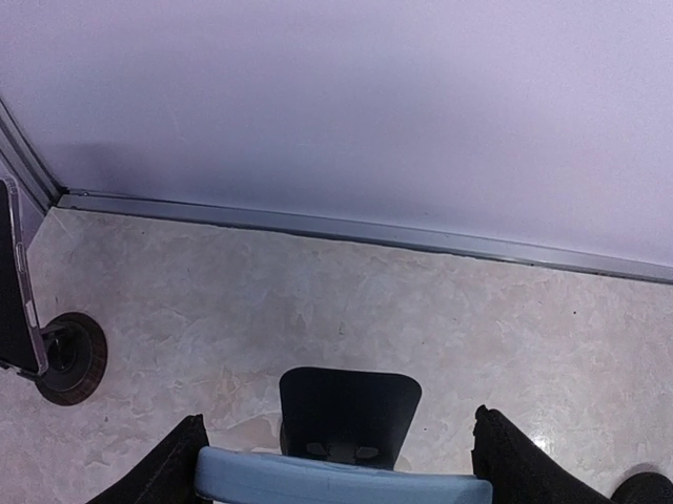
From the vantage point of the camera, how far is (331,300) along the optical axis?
0.331 metres

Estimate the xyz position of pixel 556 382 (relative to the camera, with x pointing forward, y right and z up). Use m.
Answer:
(0.290, 0.204, -0.121)

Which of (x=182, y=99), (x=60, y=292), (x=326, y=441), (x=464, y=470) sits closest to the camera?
(x=326, y=441)

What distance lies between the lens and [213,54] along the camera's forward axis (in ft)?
0.802

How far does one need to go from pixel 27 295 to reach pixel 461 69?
0.347 m

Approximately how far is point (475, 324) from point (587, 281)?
158 mm

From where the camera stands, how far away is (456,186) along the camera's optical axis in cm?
33.8

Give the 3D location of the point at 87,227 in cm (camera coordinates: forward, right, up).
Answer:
(36.3, -29.0, 3.0)

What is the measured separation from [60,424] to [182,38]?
0.348m

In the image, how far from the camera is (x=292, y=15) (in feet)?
0.708

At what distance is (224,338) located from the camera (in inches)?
12.06

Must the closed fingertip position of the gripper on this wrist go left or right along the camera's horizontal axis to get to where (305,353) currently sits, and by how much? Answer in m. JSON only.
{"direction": "left", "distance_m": 0.028}

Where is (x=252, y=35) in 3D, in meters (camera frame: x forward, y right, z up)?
(0.230, -0.061, 0.156)

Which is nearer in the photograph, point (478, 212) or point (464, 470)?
point (464, 470)

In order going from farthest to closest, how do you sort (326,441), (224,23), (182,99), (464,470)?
1. (182,99)
2. (464,470)
3. (224,23)
4. (326,441)

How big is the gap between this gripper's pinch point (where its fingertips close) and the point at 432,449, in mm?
212

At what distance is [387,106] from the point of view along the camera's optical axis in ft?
0.895

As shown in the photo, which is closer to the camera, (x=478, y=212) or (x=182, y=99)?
(x=182, y=99)

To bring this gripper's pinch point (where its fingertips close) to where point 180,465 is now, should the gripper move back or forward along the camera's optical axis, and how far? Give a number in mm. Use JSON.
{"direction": "back", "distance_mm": 23}

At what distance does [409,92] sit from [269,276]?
0.202 metres

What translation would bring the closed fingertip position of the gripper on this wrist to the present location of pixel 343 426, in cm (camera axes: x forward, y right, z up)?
(6.8, 0.1, -3.2)

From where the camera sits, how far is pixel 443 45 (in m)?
0.222

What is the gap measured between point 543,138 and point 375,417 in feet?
0.846

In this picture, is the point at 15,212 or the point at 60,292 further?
the point at 60,292

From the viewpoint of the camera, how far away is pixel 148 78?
26.3 cm

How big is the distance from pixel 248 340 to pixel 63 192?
36.3cm

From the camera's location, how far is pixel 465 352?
0.307 m
